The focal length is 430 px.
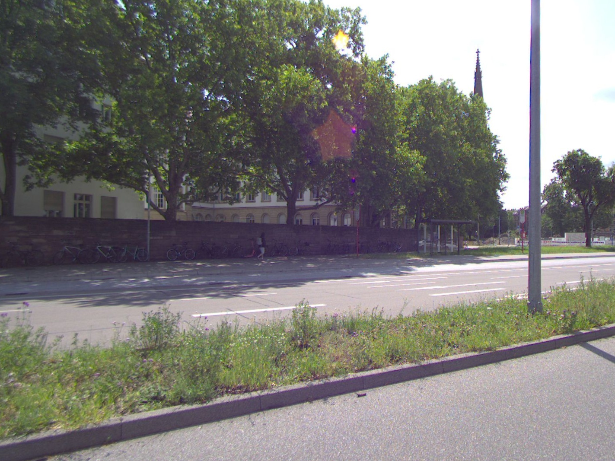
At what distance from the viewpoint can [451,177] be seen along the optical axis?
3835cm

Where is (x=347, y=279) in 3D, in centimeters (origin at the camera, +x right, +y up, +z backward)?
(151, -176, -1580)

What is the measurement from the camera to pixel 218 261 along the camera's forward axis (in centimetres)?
2274

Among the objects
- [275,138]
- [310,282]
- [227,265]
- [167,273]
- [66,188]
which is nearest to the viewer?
[310,282]

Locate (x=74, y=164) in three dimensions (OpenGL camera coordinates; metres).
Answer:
(-12.04, 3.29, -23.61)

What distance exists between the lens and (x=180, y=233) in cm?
2571

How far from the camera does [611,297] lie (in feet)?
23.8

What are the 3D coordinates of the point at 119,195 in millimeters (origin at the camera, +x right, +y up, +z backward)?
(-14277, 2619, -34463)

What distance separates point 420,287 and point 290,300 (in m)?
4.17

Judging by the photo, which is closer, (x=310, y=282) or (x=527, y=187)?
(x=527, y=187)

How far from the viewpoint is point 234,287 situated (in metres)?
13.5

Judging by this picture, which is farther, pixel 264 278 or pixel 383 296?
pixel 264 278

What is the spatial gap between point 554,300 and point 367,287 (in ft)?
19.7

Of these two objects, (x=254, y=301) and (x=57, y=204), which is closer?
(x=254, y=301)

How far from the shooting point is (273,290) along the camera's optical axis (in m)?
12.6

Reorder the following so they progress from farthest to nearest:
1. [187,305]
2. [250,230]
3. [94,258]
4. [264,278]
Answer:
[250,230] > [94,258] > [264,278] > [187,305]

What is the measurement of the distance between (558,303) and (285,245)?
24.5 meters

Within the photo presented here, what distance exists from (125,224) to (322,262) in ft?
35.0

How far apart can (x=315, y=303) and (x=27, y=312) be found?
19.3 ft

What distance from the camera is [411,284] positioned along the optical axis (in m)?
13.1

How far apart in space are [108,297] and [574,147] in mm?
49547

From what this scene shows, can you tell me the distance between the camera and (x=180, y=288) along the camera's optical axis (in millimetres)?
13648

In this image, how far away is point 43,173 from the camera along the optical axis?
25.0 meters
